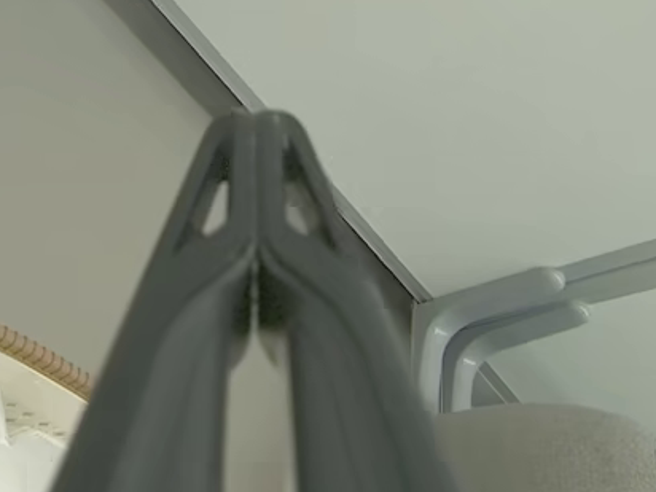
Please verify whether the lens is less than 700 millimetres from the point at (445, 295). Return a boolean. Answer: false
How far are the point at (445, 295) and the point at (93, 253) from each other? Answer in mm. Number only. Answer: 483
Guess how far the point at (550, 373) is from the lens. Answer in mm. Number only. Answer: 1098
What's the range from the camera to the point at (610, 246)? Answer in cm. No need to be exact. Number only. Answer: 91
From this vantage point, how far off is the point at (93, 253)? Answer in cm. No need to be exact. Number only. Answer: 67
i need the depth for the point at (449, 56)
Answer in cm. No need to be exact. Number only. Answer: 74
